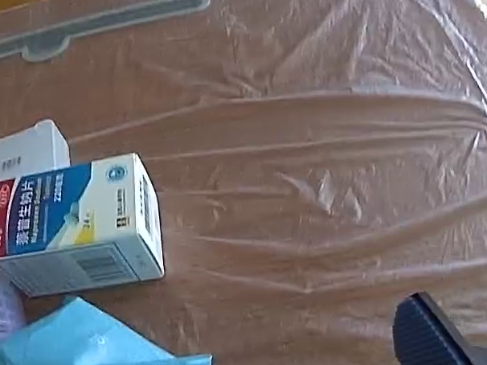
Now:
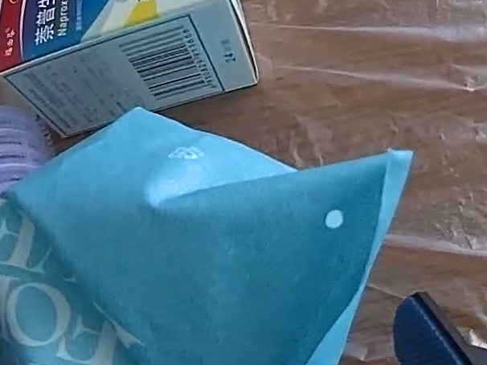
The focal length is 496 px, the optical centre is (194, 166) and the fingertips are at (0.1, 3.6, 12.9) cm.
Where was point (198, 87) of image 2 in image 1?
[122, 277]
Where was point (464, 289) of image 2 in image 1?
out of view
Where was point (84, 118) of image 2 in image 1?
[45, 287]
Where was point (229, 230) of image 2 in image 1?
out of view
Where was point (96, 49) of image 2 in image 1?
[55, 255]
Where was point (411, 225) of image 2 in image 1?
out of view
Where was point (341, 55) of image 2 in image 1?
[222, 260]
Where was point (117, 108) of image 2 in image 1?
[67, 285]
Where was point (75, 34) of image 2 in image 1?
[42, 243]
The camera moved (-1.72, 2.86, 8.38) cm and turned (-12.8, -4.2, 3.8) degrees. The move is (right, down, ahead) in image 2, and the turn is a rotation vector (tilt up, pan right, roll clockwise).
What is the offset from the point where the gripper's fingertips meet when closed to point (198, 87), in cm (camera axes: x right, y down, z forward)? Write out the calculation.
Same point in image 1: (122, 277)
Lens distortion: too large to triangulate
Estimated depth ≈ 16.3 cm
Right of the camera = (x - centre x) × depth / focal length = (198 - 194) × 16.3 / 496 = 0.1 cm
Down from the camera = (y - centre y) × depth / focal length = (87 - 166) × 16.3 / 496 = -2.6 cm
Offset = (right, down, depth) - fingertips = (0.1, -2.6, 16.3) - (0.1, 3.6, 12.9) = (0.0, -6.2, 3.4) cm
Between the fingers? no
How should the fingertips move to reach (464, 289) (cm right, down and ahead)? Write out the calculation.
Same point in image 1: out of view, so can't triangulate
Estimated depth ≈ 12.0 cm
Right of the camera ≈ 7.5 cm
Down from the camera ≈ 3.4 cm
Offset = (right, down, depth) - fingertips = (7.5, 3.4, 12.0) - (0.1, 3.6, 12.9) = (7.4, -0.2, -0.9) cm
Between the fingers? no
